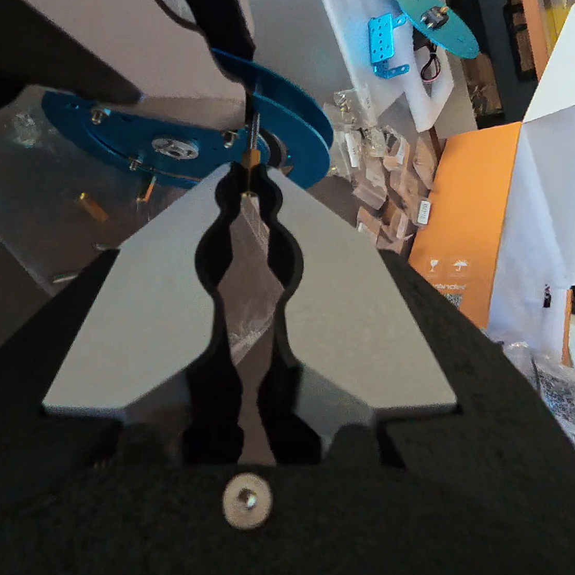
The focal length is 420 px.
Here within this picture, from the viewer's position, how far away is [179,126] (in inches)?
5.53

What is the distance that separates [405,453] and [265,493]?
2.1cm

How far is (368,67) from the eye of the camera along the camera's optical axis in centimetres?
38.7

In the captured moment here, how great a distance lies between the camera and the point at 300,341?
0.08 metres

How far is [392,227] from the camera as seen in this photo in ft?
1.42

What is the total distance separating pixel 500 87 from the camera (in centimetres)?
115.2

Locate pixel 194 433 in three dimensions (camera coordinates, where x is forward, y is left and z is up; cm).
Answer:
(26.1, 5.5, -8.3)

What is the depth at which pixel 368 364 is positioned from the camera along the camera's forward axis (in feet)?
0.24

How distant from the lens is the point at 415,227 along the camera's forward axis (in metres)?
0.47

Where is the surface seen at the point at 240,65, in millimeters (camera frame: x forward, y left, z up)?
(120, 14, 69)

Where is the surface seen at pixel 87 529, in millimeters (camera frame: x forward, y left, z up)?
(51, 23, -27)

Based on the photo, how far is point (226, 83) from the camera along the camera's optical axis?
10.2 centimetres

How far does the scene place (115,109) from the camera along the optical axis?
0.08 metres
